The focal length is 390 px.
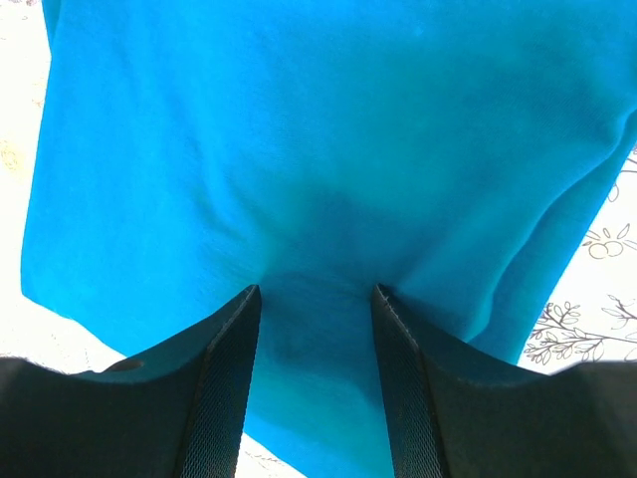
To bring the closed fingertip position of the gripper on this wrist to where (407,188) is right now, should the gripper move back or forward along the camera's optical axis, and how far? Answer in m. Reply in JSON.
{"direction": "back", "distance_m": 0.023}

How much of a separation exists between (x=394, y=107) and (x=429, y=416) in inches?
3.51

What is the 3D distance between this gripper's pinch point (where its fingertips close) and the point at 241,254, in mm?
34

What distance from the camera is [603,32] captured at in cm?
10.0

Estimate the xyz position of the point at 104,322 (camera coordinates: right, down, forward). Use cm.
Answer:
(-11.2, 4.1, 20.1)

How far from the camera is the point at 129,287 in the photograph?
0.187m

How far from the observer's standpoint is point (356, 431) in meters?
0.162

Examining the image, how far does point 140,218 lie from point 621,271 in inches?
7.20

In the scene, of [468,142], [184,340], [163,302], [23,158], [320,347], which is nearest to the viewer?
[184,340]

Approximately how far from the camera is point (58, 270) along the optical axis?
0.199 meters

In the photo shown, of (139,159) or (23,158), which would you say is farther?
(23,158)

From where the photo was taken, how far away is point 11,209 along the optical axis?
25.0 centimetres

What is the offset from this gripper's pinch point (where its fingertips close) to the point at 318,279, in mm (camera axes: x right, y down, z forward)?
(1, -6, -1)

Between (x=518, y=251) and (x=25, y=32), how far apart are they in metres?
0.255

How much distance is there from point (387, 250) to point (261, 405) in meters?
0.094

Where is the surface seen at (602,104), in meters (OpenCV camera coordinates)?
(0.076, -0.037, 0.103)

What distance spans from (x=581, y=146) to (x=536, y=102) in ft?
0.057

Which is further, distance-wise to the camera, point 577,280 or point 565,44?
point 577,280

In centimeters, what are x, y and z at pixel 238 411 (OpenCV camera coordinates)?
(-2.3, 4.7, 11.0)

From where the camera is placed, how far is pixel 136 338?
0.640 feet

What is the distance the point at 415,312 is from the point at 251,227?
2.69 inches

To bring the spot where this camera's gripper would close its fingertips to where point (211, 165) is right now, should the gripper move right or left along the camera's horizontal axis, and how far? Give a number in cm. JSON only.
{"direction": "left", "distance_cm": 4.0}

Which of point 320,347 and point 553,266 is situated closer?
point 553,266

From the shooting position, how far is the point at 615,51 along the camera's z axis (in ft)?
0.328

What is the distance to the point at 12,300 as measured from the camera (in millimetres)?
280

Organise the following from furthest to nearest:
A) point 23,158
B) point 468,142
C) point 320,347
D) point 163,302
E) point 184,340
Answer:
1. point 23,158
2. point 163,302
3. point 320,347
4. point 468,142
5. point 184,340

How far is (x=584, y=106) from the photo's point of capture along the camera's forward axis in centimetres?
10.5
